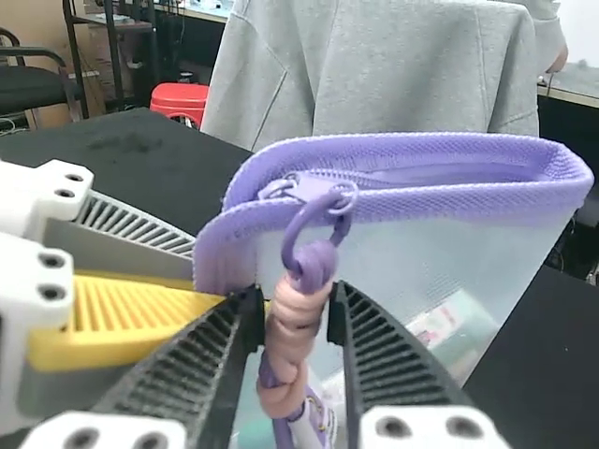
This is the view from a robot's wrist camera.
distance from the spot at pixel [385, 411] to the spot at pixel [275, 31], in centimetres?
Somewhere around 66 cm.

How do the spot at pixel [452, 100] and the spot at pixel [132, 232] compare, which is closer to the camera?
The spot at pixel [132, 232], I think.

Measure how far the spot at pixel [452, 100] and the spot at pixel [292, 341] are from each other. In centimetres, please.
53 cm

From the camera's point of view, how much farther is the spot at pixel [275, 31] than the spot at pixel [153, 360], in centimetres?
Just about 57 cm.

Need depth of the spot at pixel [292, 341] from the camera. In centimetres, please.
About 12 cm.

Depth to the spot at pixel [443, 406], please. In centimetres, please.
The depth is 8 cm.

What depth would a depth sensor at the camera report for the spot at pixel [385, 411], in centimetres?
About 8 cm.

